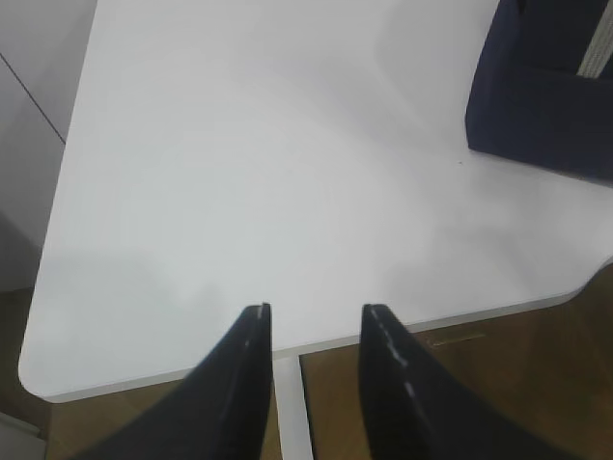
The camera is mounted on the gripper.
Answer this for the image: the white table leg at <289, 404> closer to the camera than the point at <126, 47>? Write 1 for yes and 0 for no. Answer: 1
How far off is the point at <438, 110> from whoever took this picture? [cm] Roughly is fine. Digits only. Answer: 52
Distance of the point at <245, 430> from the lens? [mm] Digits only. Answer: 85
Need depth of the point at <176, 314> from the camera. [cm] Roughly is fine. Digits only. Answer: 41
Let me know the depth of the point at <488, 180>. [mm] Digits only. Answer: 463
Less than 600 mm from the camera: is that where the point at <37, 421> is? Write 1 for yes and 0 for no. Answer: 0
